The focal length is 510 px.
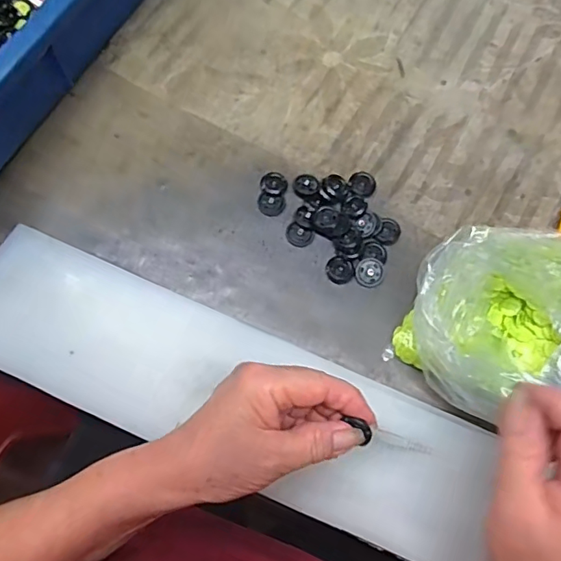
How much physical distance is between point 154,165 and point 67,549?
0.257m

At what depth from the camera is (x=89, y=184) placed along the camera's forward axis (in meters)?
0.378

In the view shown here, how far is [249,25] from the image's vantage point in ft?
1.377

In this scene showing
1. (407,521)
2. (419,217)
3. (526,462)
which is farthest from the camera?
(419,217)

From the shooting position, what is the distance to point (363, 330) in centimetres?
35.5

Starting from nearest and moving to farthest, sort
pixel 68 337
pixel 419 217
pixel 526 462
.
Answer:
pixel 526 462 → pixel 68 337 → pixel 419 217

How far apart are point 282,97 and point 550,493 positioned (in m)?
0.323

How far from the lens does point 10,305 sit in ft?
1.107

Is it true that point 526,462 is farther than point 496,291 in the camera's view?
No

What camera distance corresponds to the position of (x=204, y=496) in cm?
25.5

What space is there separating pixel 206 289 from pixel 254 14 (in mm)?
236

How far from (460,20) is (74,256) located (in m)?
0.359

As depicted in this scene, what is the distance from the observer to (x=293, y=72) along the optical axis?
1.342 ft

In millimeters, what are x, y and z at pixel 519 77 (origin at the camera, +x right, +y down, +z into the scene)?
(195, -165, 414)

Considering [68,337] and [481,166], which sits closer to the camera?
[68,337]

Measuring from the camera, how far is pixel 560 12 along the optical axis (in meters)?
0.430

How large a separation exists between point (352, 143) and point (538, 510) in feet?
0.909

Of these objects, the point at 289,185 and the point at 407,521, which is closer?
the point at 407,521

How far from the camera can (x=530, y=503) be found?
0.229 metres

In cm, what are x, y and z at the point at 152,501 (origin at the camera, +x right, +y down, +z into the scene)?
(-6.3, 11.0, 25.1)

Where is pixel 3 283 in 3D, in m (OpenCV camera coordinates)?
(-0.184, 0.002, 0.345)

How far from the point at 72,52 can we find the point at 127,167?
8.4 cm

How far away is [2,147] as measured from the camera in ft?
1.175
